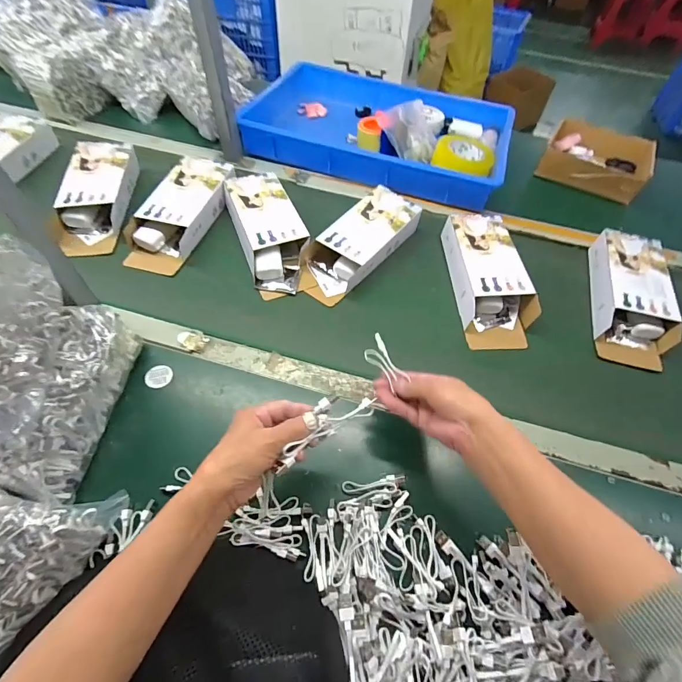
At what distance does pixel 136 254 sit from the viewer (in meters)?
0.65

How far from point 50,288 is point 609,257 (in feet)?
2.64

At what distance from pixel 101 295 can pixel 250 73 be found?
0.77 m

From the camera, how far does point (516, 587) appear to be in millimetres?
380

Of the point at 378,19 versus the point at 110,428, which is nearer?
the point at 110,428

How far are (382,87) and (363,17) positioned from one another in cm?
70.1

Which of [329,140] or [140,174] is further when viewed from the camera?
[329,140]

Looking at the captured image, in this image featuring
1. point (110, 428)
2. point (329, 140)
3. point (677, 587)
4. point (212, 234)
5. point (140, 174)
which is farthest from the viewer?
point (329, 140)

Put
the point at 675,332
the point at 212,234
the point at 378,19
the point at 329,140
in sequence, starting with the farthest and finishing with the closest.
the point at 378,19 → the point at 329,140 → the point at 212,234 → the point at 675,332

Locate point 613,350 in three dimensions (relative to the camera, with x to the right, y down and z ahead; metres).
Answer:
(0.439, 0.016, 0.596)

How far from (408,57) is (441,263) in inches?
51.33

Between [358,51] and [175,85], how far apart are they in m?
1.02

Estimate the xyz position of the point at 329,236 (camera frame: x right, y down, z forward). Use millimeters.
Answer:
(-18, -173, 633)

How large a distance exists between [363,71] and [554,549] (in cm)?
178.6

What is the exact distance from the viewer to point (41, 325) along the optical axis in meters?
0.41

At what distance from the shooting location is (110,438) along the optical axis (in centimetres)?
47.0

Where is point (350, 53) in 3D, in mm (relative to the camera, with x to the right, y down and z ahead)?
(42, -1140, 1533)

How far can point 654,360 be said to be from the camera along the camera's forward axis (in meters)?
0.56

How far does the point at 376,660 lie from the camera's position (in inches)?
13.45

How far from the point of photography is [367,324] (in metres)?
0.66

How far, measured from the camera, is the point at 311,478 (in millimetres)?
459

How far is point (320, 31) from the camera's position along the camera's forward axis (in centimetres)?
151.4
